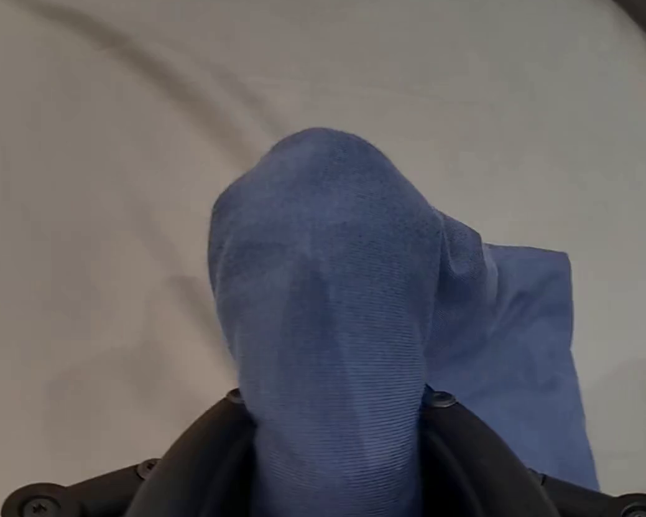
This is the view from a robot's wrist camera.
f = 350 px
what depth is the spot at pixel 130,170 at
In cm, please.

Roughly 20 cm.

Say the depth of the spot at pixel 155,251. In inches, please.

Estimated at 8 in.

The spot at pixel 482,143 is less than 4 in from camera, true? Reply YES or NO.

NO.

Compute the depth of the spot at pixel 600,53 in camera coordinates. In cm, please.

Depth: 44 cm.

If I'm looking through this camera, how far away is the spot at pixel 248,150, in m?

0.22 m or so.

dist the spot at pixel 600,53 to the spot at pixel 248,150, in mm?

Estimated: 665 mm.

